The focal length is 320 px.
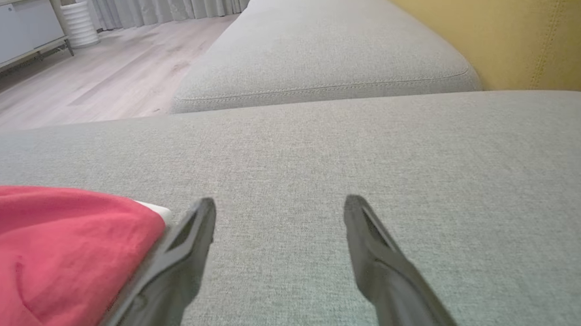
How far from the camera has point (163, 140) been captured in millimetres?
320

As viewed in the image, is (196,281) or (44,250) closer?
(196,281)

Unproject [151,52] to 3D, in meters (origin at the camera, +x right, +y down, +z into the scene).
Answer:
(-1.039, -0.824, 2.384)

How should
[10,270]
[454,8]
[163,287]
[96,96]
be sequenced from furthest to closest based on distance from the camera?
[96,96] → [454,8] → [10,270] → [163,287]

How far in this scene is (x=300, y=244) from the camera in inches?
7.40

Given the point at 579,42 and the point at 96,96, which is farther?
the point at 96,96

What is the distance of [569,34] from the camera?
44.5 cm

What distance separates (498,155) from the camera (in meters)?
0.250

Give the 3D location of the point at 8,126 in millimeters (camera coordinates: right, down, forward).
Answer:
(-1371, -182, 1481)

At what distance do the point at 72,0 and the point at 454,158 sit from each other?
3647 millimetres

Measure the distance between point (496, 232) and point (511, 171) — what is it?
0.225 ft

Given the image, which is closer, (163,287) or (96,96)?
(163,287)

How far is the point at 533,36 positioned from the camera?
47.7 centimetres

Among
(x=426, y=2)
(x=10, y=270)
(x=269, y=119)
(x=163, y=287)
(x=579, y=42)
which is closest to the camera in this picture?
(x=163, y=287)

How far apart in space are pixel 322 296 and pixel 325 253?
0.027 meters

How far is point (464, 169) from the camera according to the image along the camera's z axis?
0.238 metres

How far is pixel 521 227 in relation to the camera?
0.189 metres

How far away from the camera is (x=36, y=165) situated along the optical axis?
0.995ft

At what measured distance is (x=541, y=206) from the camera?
20.1cm

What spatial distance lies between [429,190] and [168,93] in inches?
62.46

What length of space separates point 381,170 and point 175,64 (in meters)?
2.053

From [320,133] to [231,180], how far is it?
101mm

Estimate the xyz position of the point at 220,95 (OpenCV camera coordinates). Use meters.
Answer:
(-0.120, -0.116, 0.554)
